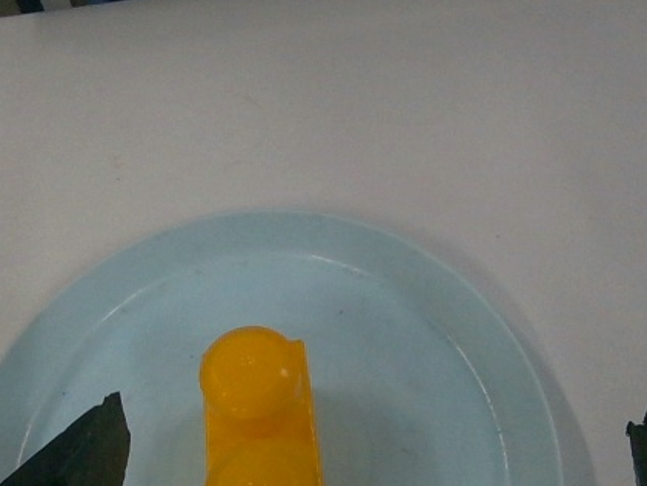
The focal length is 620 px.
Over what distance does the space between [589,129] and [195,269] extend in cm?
18.9

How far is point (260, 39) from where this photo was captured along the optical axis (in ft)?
1.127

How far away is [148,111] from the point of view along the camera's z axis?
31.0 cm

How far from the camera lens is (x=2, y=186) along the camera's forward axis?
0.281 metres

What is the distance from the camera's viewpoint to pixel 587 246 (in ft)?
0.816

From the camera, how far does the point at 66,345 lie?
218 mm

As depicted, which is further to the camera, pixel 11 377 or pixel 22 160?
pixel 22 160

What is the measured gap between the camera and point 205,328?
0.738ft

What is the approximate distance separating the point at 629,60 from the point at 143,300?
0.265 meters

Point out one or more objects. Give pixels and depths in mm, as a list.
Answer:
- yellow two-stud block (262, 469): 140 mm
- light blue plate (463, 368): 211 mm

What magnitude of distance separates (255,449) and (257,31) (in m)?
0.263

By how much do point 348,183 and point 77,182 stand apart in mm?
120

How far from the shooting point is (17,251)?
25.6 cm

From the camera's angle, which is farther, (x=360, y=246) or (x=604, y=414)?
(x=360, y=246)

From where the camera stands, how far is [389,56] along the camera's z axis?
13.01 inches

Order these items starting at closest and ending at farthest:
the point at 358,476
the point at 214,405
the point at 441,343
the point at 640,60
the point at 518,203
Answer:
the point at 214,405
the point at 358,476
the point at 441,343
the point at 518,203
the point at 640,60

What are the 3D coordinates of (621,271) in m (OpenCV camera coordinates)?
(0.114, 0.011, 0.241)

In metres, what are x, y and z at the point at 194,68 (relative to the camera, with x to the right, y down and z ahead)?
(-0.067, -0.089, 0.330)
